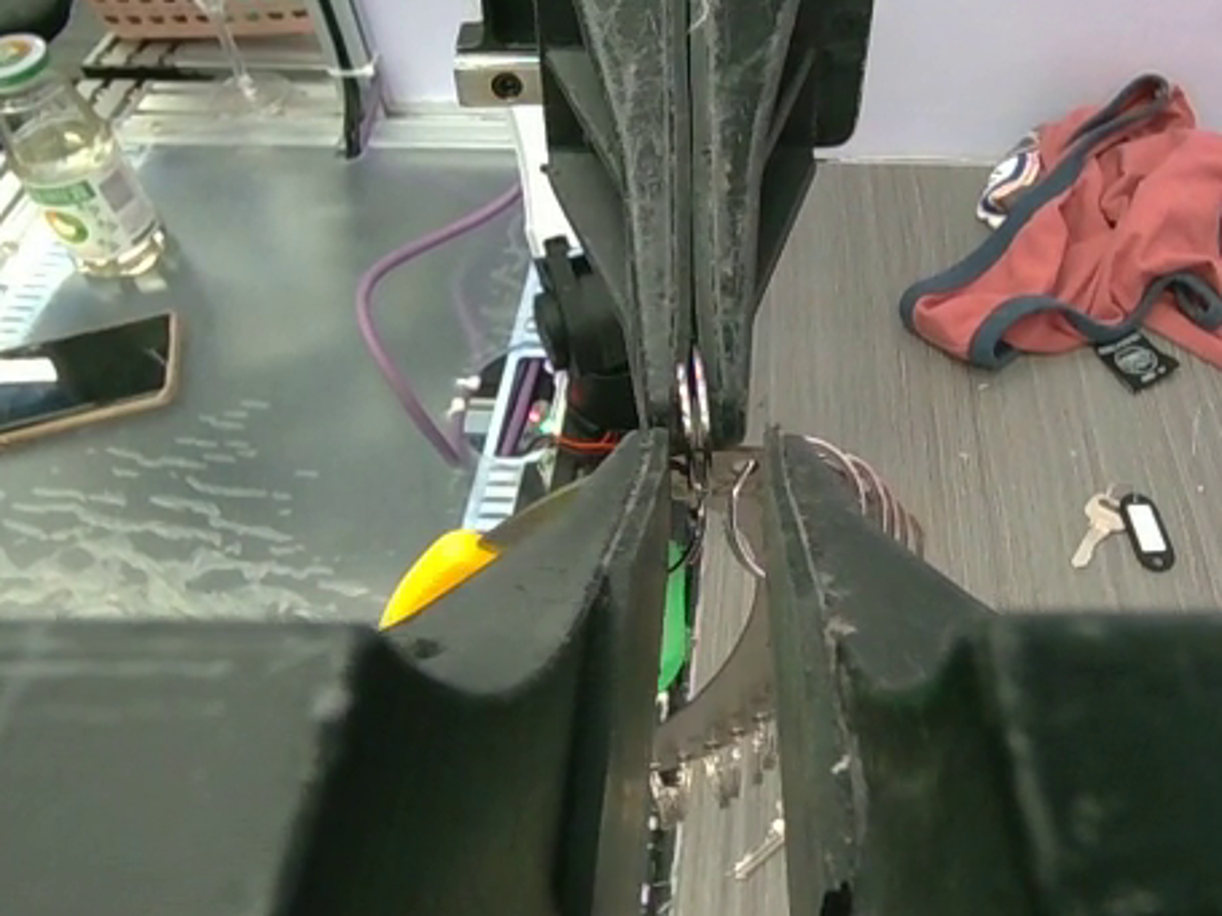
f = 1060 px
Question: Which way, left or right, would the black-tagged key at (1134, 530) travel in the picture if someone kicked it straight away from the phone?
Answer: Right

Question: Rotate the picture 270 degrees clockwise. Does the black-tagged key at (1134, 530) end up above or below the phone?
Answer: Above

